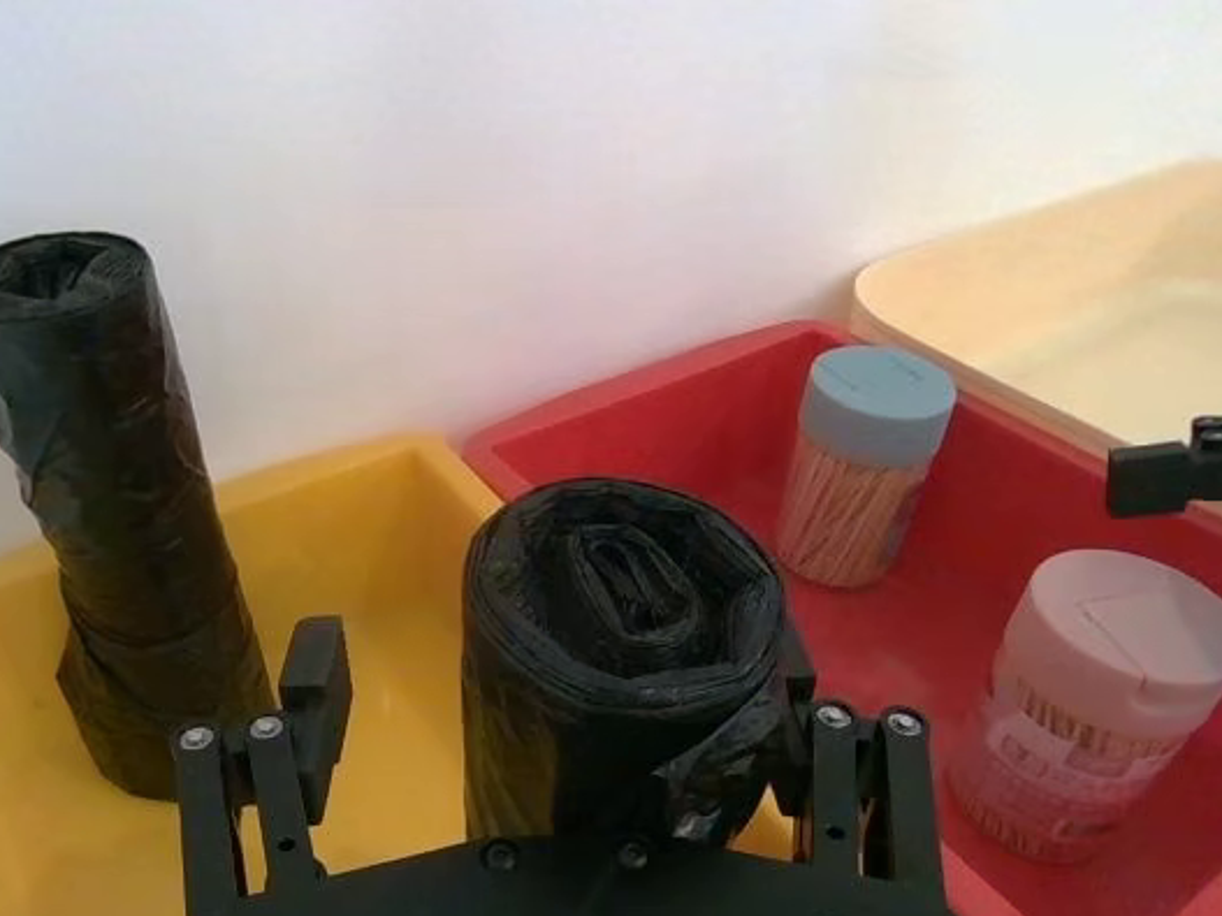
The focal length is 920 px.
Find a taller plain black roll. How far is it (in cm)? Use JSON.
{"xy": [622, 685], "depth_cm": 12.1}
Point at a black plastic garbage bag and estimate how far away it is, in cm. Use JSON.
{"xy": [56, 335], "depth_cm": 19.5}
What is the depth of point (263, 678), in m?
0.30
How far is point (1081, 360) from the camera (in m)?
0.50
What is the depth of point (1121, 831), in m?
0.27
